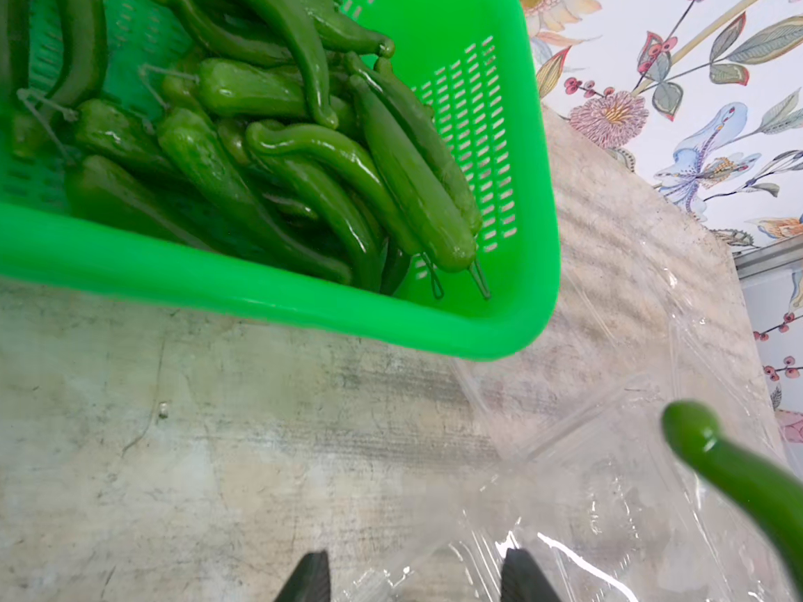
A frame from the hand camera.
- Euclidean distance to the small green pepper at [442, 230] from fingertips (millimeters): 133
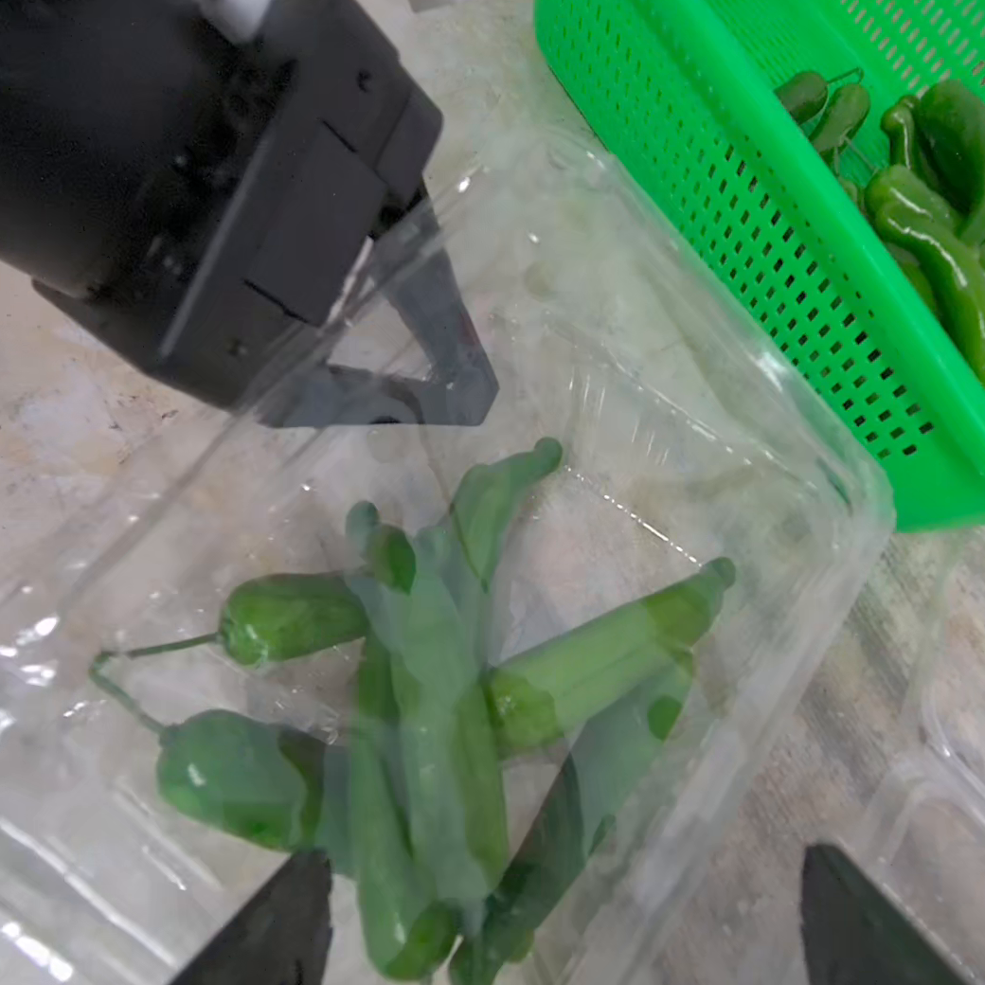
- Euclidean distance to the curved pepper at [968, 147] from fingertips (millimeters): 323
